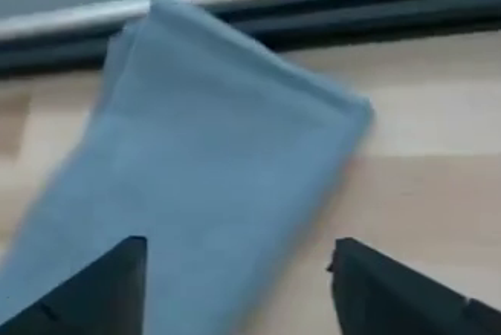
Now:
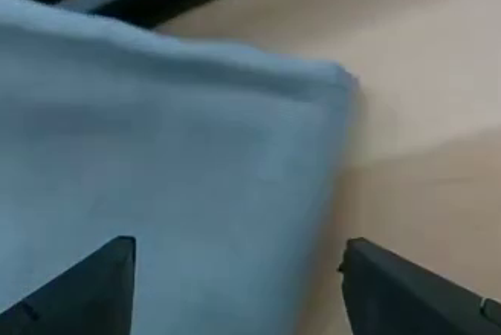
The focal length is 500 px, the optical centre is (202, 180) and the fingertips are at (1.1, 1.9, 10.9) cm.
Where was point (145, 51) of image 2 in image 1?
[270, 63]
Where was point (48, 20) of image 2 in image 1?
[225, 30]
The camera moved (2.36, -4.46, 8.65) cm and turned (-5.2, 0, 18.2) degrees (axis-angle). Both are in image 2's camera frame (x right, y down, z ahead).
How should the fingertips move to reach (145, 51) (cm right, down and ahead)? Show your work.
Same point in image 1: (270, 63)
Lens distortion: small
Corrected for the turn = (270, 63) rotated by (5.2, 0, -18.2) degrees = (224, -1)
Disparity in x = 224 - 145 = 79 px
Pixels from centre = 224 - 202 = 22 px
Depth = (focal length * move right - pixels from centre * move ahead) / disparity = (500 * 2.36 - 22 * 8.65) / 79 = (1180 - 190.3) / 79 = 989.7 / 79 = 12.5 cm
Right of the camera = (x - centre x) * depth / focal length = (145 - 202) * 12.5 / 500 = -1.4 cm
Down from the camera = (y - centre y) * depth / focal length = (51 - 180) * 12.5 / 500 = -3.2 cm
Offset = (right, down, depth) - fingertips = (-1.4, -3.2, 12.5) - (1.1, 1.9, 10.9) = (-2.5, -5.1, 1.6) cm
Is that point where the fingertips would close? no
